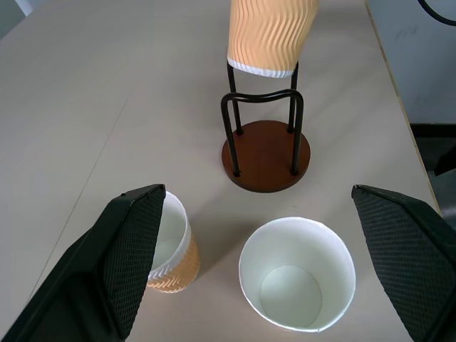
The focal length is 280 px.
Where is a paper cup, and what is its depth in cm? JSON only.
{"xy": [298, 278], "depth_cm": 25.7}
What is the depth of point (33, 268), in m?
0.30
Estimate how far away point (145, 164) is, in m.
0.36
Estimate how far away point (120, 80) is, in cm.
47.7
